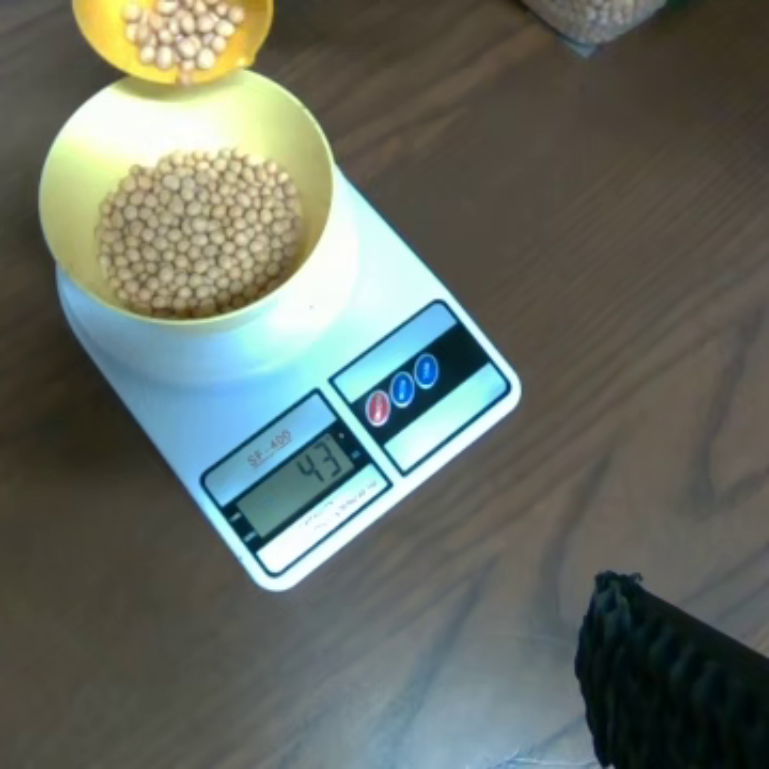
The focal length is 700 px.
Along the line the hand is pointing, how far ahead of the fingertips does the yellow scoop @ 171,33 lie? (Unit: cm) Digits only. 19.8
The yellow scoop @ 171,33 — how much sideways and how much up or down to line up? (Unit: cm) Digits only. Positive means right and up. -3.8, +7.6
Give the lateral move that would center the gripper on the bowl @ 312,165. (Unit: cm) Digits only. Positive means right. +1.3
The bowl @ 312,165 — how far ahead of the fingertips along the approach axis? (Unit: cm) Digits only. 23.2
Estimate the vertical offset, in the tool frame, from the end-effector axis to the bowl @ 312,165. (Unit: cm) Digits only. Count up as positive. +2.7
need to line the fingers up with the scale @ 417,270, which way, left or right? right
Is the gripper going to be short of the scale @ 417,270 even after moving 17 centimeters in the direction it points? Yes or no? Yes.
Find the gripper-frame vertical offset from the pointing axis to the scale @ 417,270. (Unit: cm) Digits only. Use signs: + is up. -2.5
